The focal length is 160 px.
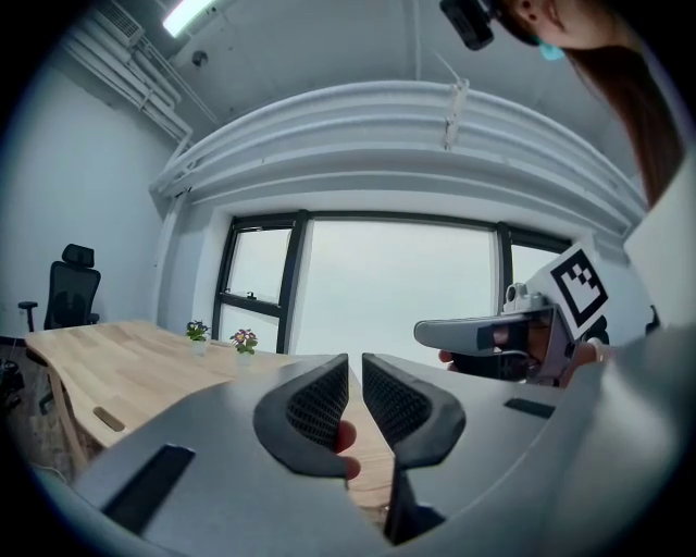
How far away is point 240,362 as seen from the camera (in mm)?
571

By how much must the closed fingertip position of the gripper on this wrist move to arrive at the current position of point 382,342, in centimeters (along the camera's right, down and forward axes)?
(22.8, 43.6, 105.0)

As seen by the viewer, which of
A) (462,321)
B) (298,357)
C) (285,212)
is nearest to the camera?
(462,321)

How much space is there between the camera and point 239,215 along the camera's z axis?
156.5 cm

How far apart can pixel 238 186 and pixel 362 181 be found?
1.229m

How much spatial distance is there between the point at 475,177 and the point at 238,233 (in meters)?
2.219

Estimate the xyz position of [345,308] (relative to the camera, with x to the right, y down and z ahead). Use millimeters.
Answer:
(-40, 249, 1257)

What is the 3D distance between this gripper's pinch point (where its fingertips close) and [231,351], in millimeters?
875

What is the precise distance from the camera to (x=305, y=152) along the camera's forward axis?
950 mm

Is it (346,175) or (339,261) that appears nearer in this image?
(346,175)

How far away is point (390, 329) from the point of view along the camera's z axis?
116.0 cm

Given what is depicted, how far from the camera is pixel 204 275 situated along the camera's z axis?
1.327 meters

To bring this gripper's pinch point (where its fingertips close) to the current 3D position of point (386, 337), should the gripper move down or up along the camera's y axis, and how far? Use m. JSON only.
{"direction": "down", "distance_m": 0.401}

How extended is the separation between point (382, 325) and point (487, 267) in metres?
0.946

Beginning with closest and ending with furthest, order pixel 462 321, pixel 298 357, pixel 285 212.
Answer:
1. pixel 462 321
2. pixel 298 357
3. pixel 285 212

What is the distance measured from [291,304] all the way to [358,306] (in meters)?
0.542

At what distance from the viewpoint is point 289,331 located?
128.2 centimetres

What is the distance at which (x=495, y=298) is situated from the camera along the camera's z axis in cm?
101.0

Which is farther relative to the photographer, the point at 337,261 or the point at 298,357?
the point at 337,261

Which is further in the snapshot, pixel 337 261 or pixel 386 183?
pixel 337 261

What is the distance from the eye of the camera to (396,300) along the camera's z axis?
3.873 ft

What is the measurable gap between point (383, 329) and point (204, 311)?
1.740m

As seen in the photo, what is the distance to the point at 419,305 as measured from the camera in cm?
114.0

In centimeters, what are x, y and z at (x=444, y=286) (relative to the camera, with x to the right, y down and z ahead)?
(69.2, 7.6, 111.7)

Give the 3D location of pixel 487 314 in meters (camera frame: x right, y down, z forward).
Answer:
(1.035, 0.291, 1.011)

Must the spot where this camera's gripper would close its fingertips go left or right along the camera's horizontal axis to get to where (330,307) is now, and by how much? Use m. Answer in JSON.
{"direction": "left", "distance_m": 0.170}

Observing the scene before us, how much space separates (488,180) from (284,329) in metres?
1.868
